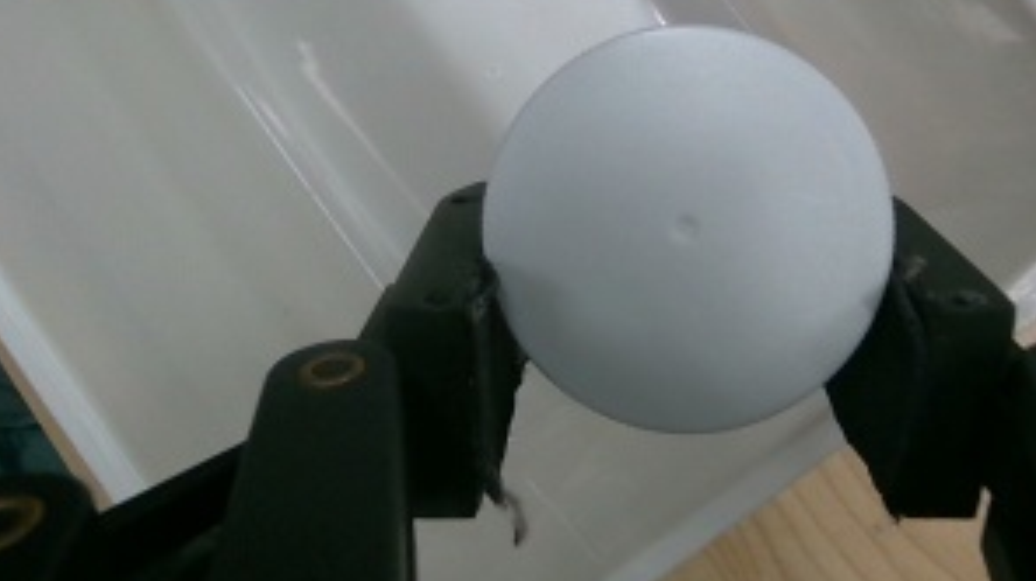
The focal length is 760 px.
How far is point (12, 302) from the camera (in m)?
0.136
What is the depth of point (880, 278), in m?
0.081
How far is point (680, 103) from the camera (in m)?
0.081
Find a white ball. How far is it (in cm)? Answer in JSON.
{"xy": [691, 208], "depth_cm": 8.1}
